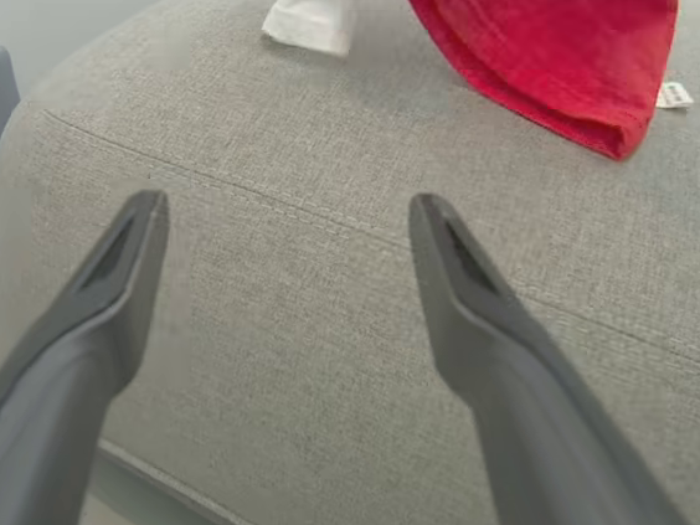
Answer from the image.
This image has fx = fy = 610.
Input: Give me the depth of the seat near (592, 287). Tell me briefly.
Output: Roughly 26 cm.
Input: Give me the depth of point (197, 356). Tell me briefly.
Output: Roughly 30 cm.
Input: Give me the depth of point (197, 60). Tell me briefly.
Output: Roughly 32 cm.
